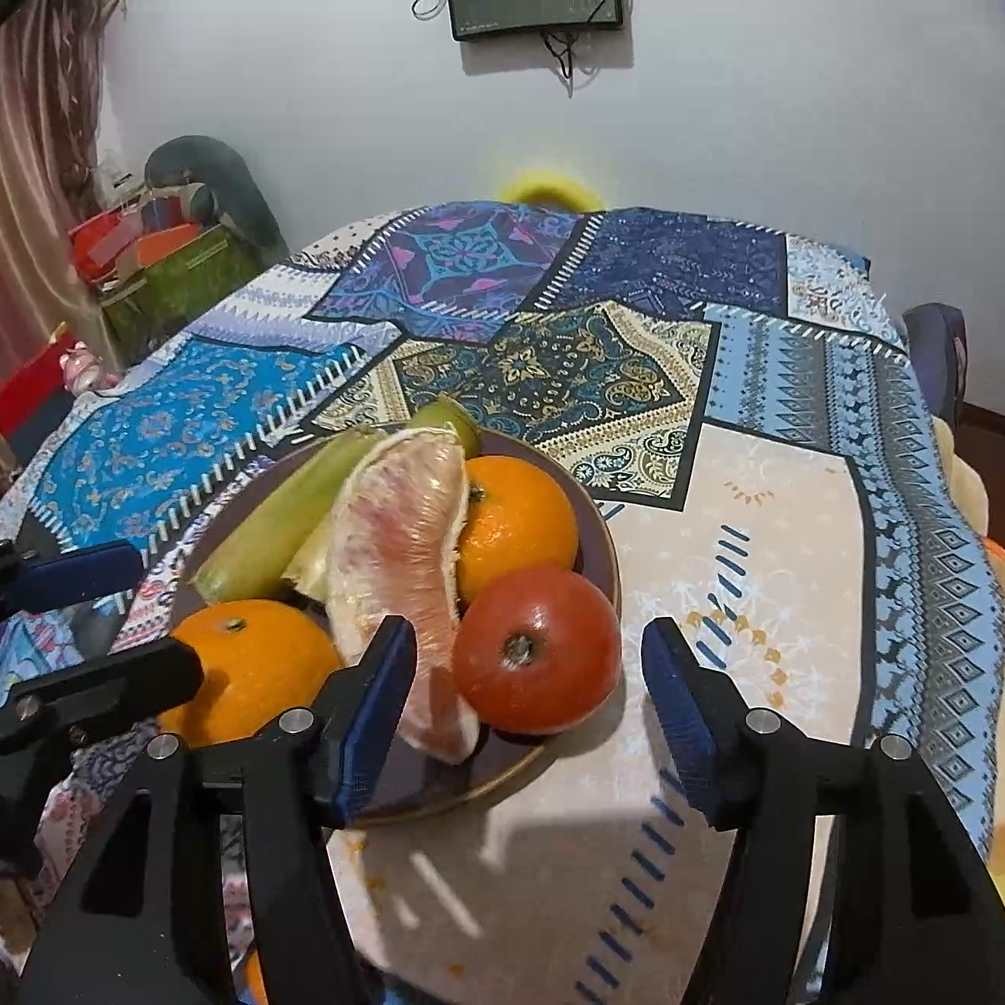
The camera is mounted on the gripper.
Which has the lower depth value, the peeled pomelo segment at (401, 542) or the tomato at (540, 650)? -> the tomato
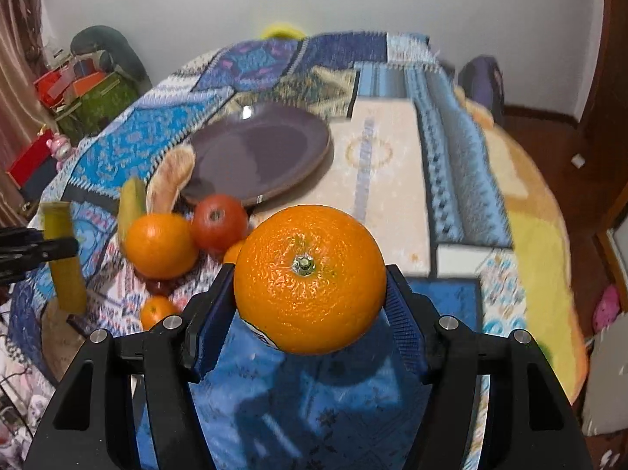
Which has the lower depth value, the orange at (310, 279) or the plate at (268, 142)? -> the orange
